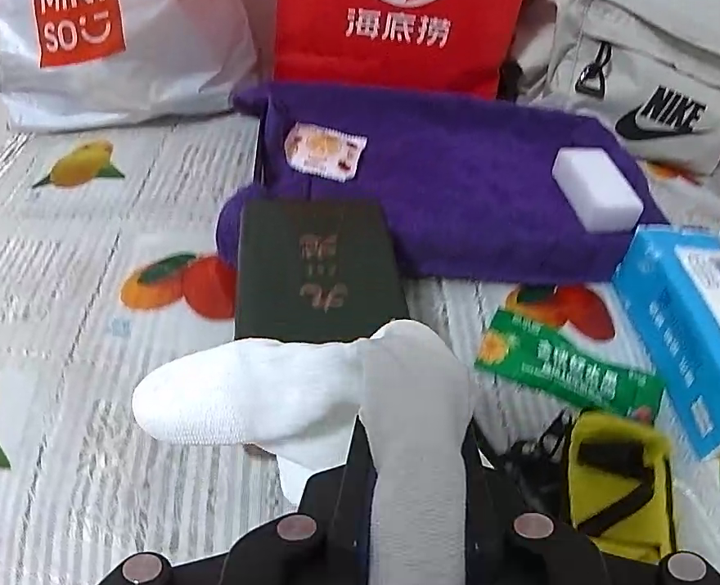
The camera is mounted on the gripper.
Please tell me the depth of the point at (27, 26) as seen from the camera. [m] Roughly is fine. around 0.31 metres
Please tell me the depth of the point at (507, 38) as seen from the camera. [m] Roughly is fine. around 0.43 metres
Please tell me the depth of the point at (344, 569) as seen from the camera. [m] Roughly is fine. around 0.07 metres
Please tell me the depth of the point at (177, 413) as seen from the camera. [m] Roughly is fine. around 0.13 metres
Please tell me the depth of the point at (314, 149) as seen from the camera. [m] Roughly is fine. around 0.39 metres
